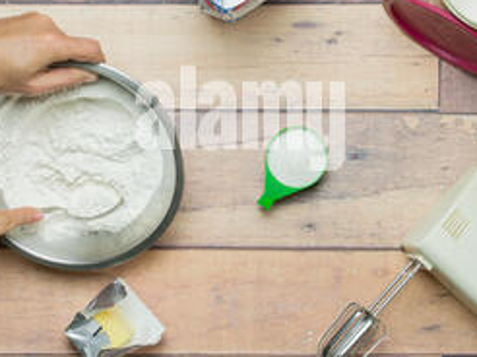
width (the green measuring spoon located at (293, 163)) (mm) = 61
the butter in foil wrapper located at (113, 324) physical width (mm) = 68
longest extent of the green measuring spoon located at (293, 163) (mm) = 92
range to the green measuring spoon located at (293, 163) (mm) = 1168
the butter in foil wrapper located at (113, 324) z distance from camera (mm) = 1163
